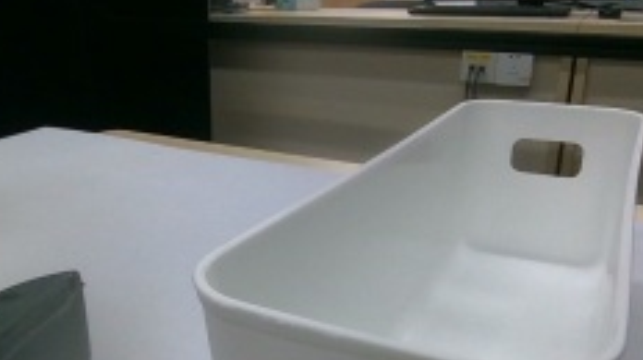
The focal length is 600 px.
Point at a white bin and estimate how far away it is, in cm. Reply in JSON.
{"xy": [417, 303], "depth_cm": 31.9}
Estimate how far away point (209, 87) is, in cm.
150.7
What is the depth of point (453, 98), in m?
1.561
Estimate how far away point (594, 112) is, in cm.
33.3
